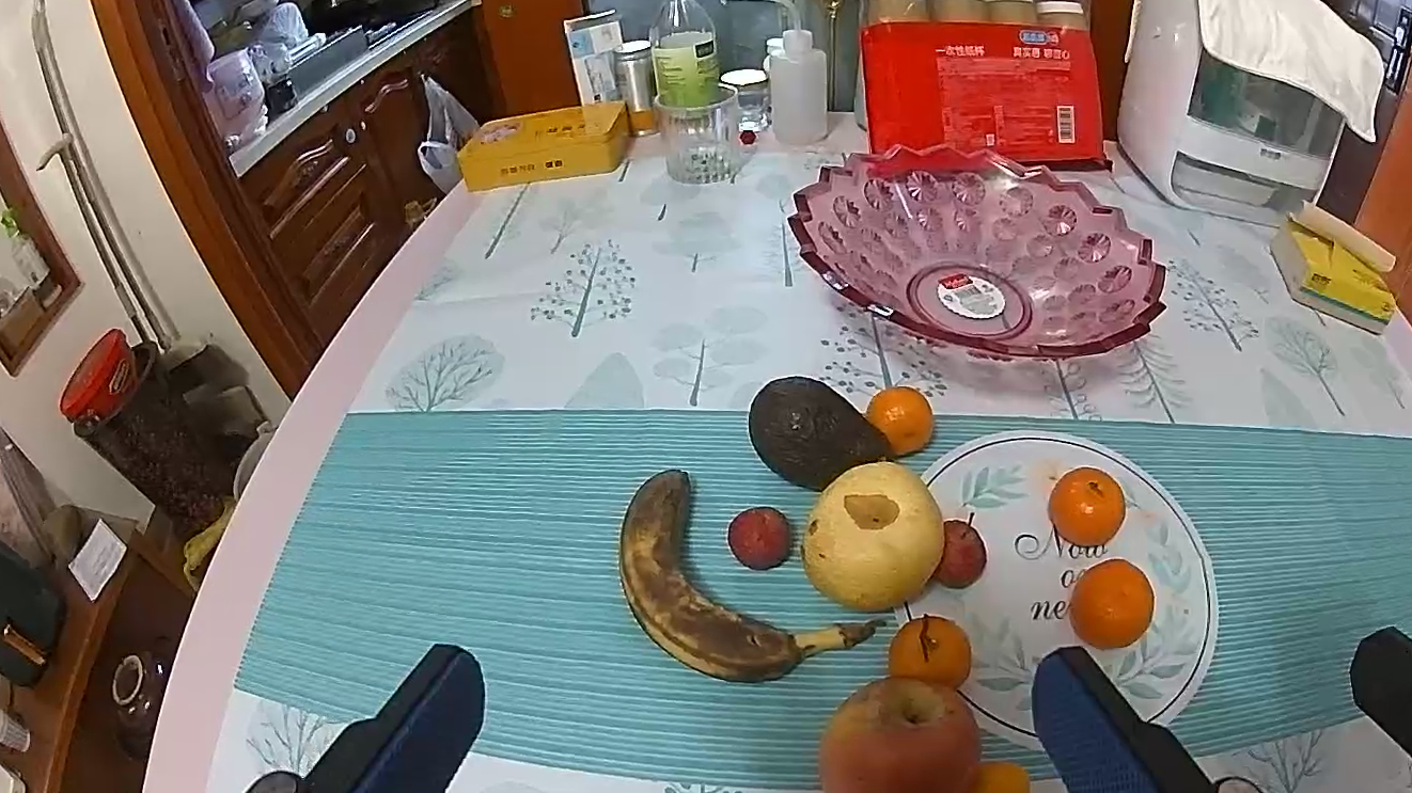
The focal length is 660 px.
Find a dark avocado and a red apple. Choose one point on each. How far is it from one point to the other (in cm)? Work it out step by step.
Dark avocado: pixel (810, 433), depth ≈ 34.5 cm
Red apple: pixel (899, 751), depth ≈ 23.2 cm
Difference across the image ≈ 13.0 cm
Depth difference = 34.5 - 23.2 = 11.3 cm
Straight-line distance = √(difference across the image² + depth difference²) = √(13.0² + 11.3²) = 17.2 cm
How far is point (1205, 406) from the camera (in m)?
0.404
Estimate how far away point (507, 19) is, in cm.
65.6
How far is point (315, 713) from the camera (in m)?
0.297
